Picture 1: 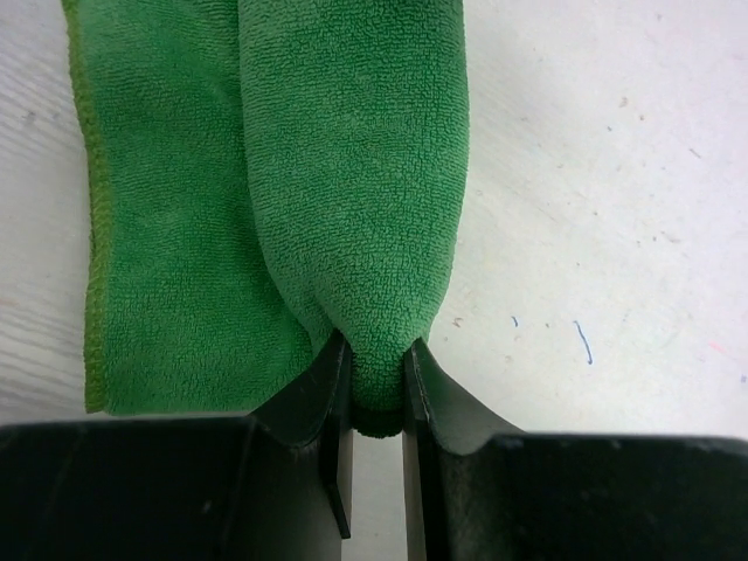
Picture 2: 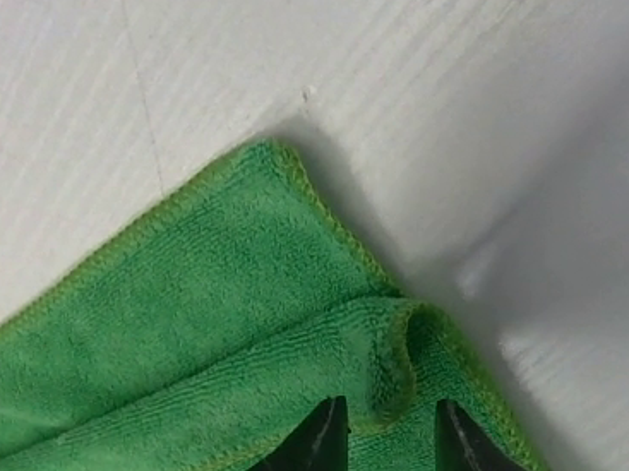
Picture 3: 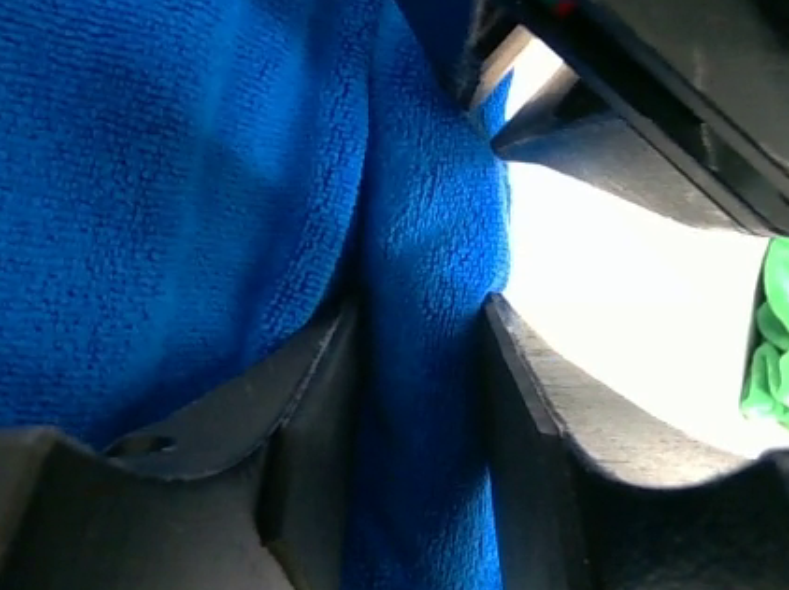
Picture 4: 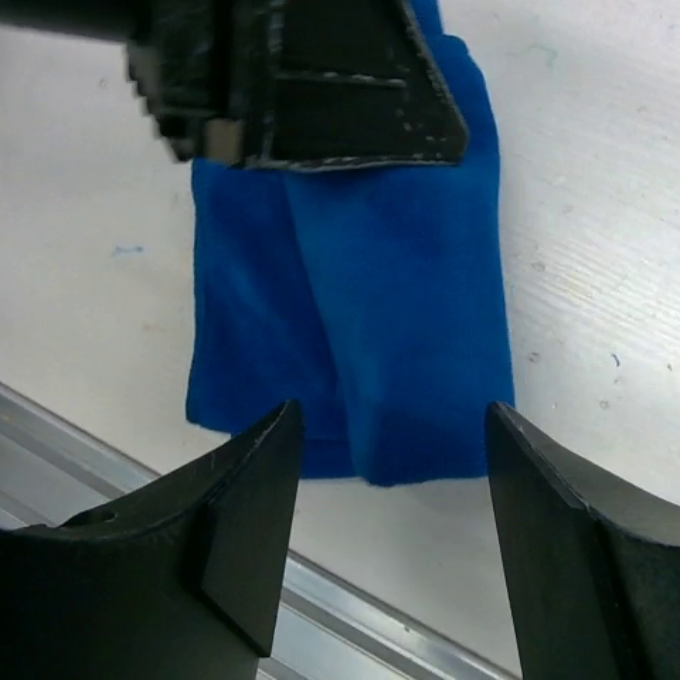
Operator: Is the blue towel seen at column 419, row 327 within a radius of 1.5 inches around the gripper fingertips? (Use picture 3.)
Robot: yes
